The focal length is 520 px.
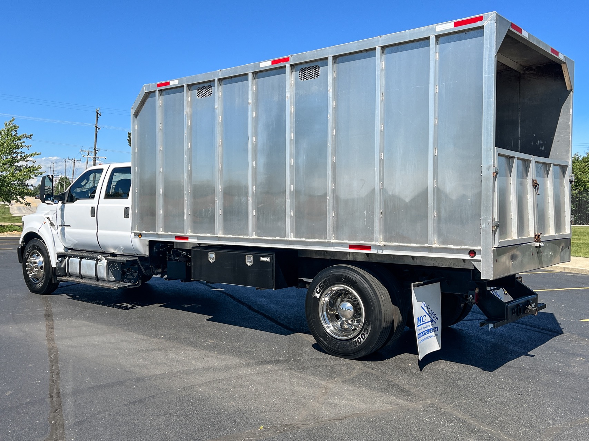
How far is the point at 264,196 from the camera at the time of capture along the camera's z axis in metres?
6.63

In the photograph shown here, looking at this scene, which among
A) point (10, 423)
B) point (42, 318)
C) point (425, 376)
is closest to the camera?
point (10, 423)

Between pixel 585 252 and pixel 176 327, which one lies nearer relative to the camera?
pixel 176 327

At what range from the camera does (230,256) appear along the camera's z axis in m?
7.03

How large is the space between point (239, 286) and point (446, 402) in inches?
284

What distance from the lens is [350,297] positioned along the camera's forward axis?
598cm

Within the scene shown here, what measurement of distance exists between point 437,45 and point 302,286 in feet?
11.0

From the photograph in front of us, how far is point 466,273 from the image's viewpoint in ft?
18.5

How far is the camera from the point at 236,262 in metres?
6.99

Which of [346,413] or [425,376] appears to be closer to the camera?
[346,413]

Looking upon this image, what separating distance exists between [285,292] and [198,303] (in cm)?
191

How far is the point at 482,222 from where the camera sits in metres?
5.00

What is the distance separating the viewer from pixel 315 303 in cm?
620

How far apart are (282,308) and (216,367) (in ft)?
10.7

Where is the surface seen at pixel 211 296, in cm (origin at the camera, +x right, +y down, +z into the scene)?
(-160, 146, 1001)

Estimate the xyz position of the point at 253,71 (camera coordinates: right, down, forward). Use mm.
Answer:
(-530, -1922, 6695)

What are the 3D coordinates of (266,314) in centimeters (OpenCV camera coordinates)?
(-45, 151, 838)

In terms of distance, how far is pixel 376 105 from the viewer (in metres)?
5.70

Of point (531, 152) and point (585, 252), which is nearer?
point (531, 152)

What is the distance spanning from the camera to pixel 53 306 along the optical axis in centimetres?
896

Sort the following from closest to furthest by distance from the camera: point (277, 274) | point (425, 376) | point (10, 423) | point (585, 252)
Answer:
point (10, 423), point (425, 376), point (277, 274), point (585, 252)

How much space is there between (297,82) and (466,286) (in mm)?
3111

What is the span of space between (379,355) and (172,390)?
99.1 inches
